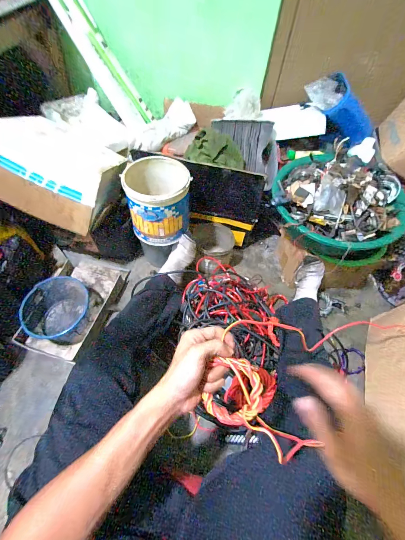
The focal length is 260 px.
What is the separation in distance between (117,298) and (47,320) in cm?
22.3

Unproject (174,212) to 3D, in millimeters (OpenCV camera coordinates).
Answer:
(-79, -160, 719)

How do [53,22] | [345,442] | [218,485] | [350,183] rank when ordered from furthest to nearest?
1. [53,22]
2. [350,183]
3. [218,485]
4. [345,442]

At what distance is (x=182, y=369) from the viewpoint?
32.3 centimetres

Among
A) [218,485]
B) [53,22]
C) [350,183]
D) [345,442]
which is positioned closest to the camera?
[345,442]

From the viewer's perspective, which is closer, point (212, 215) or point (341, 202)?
point (341, 202)

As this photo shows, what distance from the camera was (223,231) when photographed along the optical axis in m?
0.954

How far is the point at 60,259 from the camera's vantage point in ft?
2.999

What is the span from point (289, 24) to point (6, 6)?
30.46 inches

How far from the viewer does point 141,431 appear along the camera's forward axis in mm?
314

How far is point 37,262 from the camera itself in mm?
860

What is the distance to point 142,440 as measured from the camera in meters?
0.314

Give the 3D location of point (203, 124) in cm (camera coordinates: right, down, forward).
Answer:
(0.2, -54.2, 96.3)

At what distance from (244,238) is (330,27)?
686 mm

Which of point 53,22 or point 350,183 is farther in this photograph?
point 53,22

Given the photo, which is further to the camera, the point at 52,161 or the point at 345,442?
the point at 52,161

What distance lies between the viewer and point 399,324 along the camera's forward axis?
702mm

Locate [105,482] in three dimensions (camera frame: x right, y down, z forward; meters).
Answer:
(-0.111, 0.244, 0.296)

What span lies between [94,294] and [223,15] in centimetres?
97.2

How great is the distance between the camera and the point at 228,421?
1.080 feet

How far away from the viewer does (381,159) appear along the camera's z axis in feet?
2.736

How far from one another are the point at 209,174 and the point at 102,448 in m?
0.714

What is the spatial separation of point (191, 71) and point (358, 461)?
1128mm
